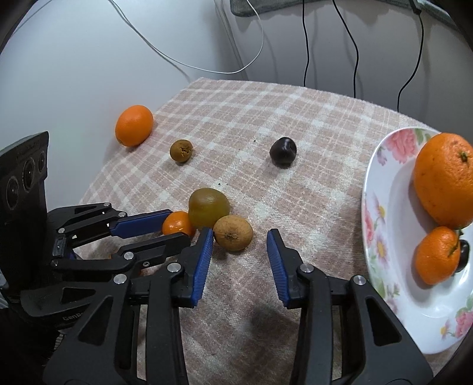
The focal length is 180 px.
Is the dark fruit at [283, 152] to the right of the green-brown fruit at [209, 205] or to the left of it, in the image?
Right
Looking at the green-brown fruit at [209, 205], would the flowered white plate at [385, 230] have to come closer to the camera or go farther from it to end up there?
Farther
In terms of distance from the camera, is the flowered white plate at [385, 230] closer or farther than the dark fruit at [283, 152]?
Closer
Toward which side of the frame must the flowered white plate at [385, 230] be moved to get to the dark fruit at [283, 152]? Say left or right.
Left
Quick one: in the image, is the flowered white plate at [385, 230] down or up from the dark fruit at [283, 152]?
Down
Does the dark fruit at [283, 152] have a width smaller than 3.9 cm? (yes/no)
Yes
